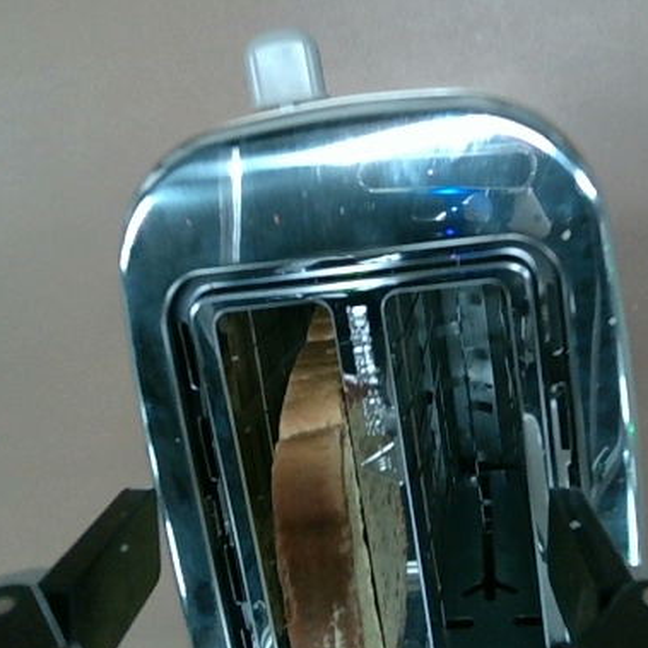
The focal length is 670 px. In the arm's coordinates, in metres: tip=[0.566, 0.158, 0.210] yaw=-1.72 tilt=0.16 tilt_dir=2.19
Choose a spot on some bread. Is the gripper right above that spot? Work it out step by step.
Bread: pixel (341, 611)
Where the gripper would land: (362, 478)
Gap right in the picture ≈ -0.003 m
Gap up in the picture ≈ -0.026 m
Picture right, in the arm's axes = (cos(yaw), sin(yaw)) = (cos(-1.72), sin(-1.72)) = (-0.149, -0.989)
Picture up, in the arm's axes = (-sin(yaw), cos(yaw)) = (0.989, -0.149)
Move = gap right × picture right + gap up × picture up = -0.003 × (-0.149, -0.989) + (-0.026) × (0.989, -0.149) = (-0.025, 0.007) m
Goal = tip + move = (0.566, 0.158) + (-0.025, 0.007) = (0.541, 0.165) m
Distance to move = √((-0.025)² + 0.007²) = 0.026 m
Lined up (within 0.02 m)? 0.026 ≥ 0.02, so no
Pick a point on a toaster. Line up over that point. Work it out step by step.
Toaster: pixel (435, 219)
Where the gripper would land: (362, 478)
Gap right in the picture ≈ 0.017 m
Gap up in the picture ≈ 0.065 m
Picture right, in the arm's axes = (cos(yaw), sin(yaw)) = (cos(-1.72), sin(-1.72)) = (-0.149, -0.989)
Picture up, in the arm's axes = (-sin(yaw), cos(yaw)) = (0.989, -0.149)
Move = gap right × picture right + gap up × picture up = 0.017 × (-0.149, -0.989) + 0.065 × (0.989, -0.149) = (0.062, -0.026) m
Goal = tip + move = (0.566, 0.158) + (0.062, -0.026) = (0.628, 0.132) m
Distance to move = √(0.062² + (-0.026)²) = 0.067 m
Lined up before moving (within 0.02 m)? 0.067 ≥ 0.02, so no
